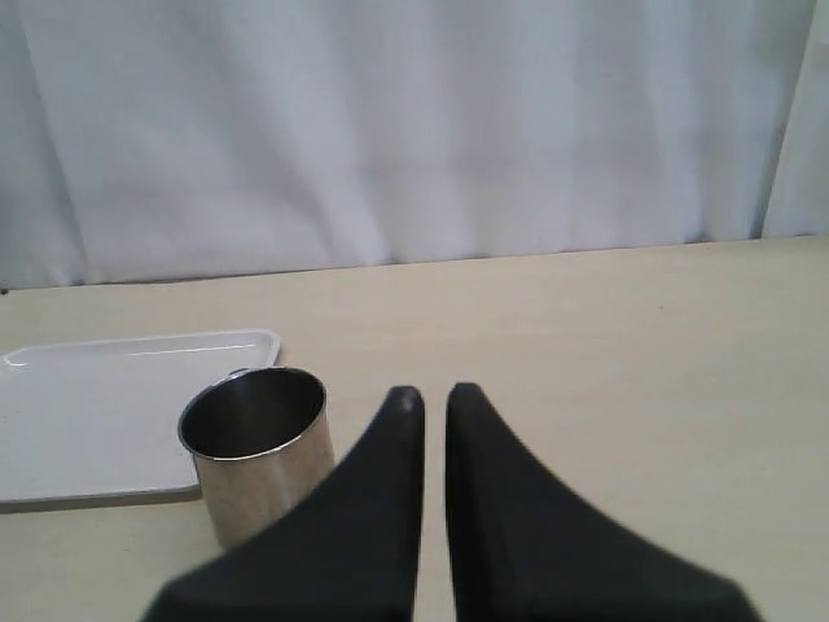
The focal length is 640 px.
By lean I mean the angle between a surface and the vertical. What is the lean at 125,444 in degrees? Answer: around 88 degrees
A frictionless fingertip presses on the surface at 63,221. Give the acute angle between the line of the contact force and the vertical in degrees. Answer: around 88 degrees
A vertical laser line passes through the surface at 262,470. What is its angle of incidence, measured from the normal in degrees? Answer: around 89 degrees
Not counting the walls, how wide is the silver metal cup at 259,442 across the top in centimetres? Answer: around 7.5cm
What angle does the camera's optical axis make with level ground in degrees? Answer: around 28 degrees
